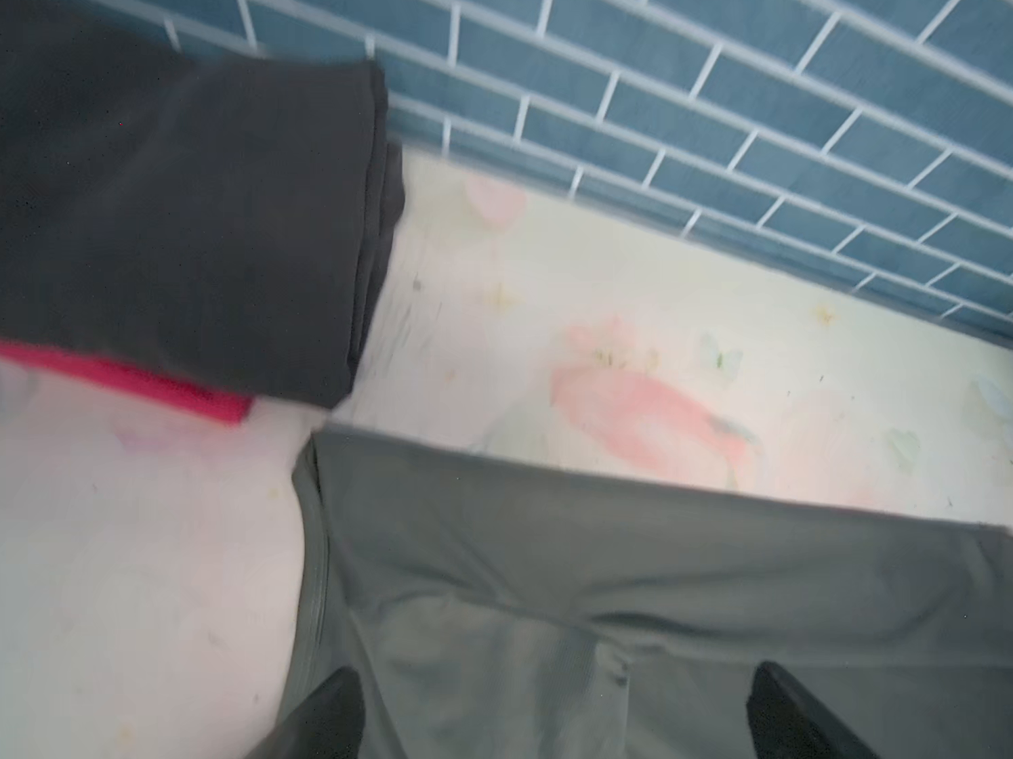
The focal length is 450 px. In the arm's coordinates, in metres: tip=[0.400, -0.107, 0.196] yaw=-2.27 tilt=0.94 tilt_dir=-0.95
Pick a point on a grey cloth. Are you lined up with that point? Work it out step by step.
Grey cloth: at (553, 617)
Going straight down, the gripper lands at: (443, 660)
Error right in the picture ≈ 0.066 m
Error up in the picture ≈ 0.021 m
Picture right, in the arm's axes = (cos(yaw), sin(yaw)) = (cos(-2.27), sin(-2.27)) = (-0.644, -0.765)
Picture up, in the arm's axes = (-sin(yaw), cos(yaw)) = (0.765, -0.644)
Move = error right · picture right + error up · picture up = 0.066 · (-0.644, -0.765) + 0.021 · (0.765, -0.644) = (-0.026, -0.064) m
Goal = tip + move = (0.400, -0.107) + (-0.026, -0.064) = (0.374, -0.171) m
Length of the move = √((-0.026)² + (-0.064)²) = 0.069 m
Lined up (within 0.02 m)? 0.069 ≥ 0.02, so no
